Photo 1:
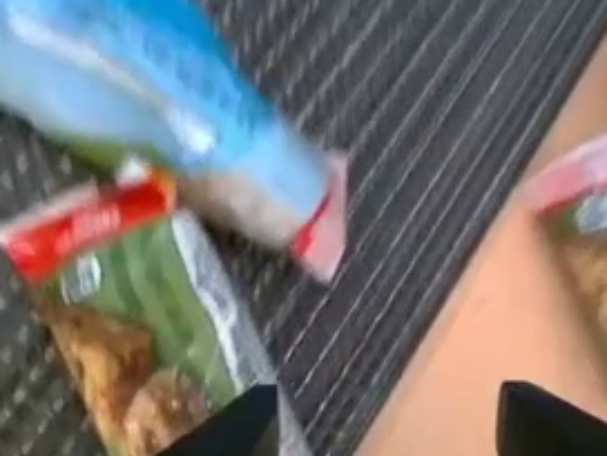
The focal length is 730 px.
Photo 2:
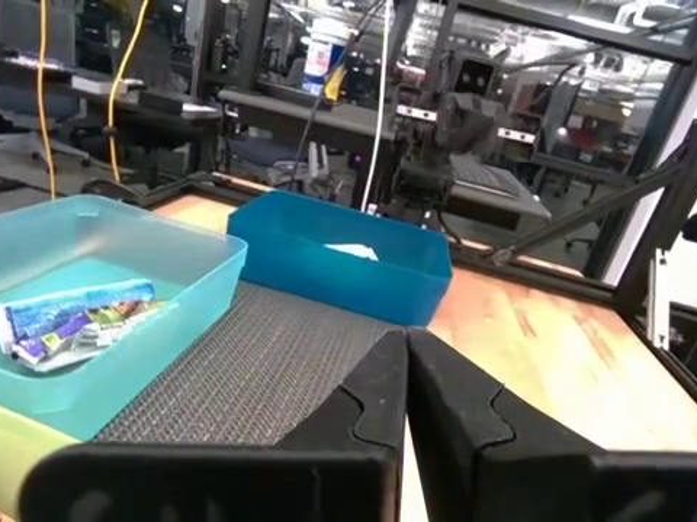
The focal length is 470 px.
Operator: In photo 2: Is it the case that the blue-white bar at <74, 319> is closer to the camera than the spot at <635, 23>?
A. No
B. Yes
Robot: B.
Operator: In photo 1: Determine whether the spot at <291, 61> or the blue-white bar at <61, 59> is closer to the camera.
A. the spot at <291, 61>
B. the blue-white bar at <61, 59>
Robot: B.
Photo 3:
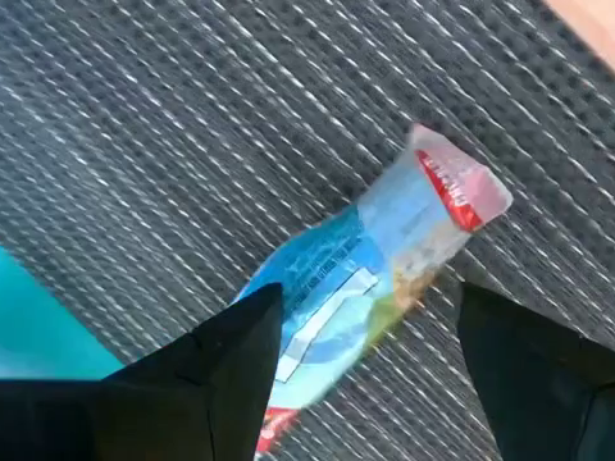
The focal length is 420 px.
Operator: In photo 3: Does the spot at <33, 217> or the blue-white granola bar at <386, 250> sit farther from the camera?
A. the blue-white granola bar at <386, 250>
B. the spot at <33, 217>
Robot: B.
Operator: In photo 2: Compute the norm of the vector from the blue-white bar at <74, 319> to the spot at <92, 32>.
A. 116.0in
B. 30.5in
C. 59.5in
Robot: A.
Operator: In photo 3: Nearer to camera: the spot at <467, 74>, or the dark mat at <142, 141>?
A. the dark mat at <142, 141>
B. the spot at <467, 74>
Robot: B.
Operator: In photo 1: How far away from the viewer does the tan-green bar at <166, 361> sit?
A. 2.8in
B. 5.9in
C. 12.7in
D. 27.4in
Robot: B.
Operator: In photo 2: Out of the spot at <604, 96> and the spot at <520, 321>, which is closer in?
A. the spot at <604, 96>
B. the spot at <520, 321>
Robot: B.
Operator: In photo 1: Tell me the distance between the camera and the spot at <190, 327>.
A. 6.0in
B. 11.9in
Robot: A.
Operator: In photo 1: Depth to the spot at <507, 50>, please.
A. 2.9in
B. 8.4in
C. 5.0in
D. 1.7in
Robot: B.
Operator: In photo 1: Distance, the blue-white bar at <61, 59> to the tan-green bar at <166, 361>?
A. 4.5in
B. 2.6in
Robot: B.
